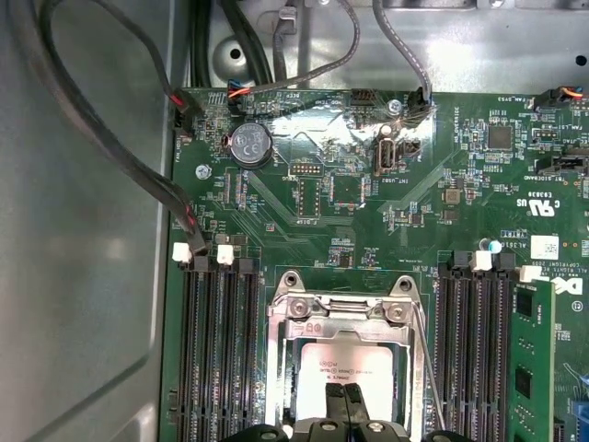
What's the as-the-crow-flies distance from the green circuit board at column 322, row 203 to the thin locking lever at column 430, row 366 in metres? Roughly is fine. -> Around 0.09 meters.
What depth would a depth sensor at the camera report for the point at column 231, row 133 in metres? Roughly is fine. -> 0.18 meters, roughly.
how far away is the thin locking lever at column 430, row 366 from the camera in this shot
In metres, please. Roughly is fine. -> Around 0.17 meters.
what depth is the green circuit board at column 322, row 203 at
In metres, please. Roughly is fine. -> 0.18 meters from the camera.
